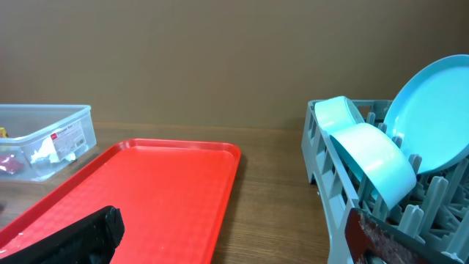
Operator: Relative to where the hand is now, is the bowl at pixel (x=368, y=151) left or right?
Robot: From what I can see, right.
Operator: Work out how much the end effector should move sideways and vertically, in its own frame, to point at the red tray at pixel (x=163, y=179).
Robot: It's 12.9 centimeters to the left and 19.2 centimeters down.
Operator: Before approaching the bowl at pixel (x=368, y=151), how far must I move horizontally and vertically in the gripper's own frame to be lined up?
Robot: The sideways and vertical offset from the gripper's axis to the bowl at pixel (x=368, y=151) is 15.5 centimeters to the right and 6.2 centimeters down.
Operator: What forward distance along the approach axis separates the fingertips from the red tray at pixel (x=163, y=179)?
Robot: It's 29.1 centimeters.
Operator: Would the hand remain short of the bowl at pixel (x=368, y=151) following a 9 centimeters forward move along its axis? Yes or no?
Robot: yes
